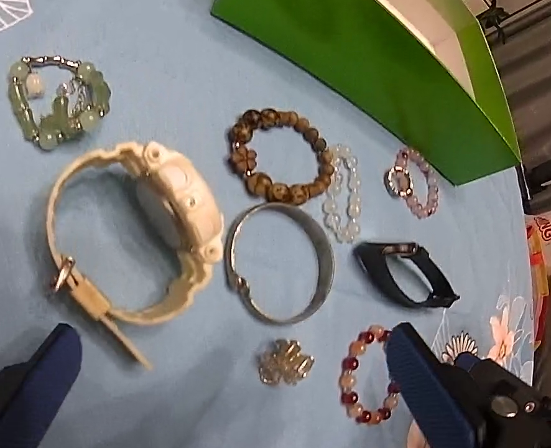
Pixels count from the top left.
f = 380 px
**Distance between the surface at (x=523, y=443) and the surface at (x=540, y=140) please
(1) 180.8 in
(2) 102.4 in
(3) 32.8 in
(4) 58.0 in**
(2)

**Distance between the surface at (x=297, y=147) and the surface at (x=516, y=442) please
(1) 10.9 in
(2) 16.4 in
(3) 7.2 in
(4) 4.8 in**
(3)

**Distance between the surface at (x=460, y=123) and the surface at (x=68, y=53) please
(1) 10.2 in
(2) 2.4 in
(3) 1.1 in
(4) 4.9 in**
(1)

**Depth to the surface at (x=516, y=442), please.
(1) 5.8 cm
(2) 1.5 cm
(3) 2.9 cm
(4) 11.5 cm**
(1)

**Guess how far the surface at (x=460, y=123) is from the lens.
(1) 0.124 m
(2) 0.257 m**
(2)

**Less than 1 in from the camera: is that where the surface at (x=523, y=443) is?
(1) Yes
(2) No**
(2)

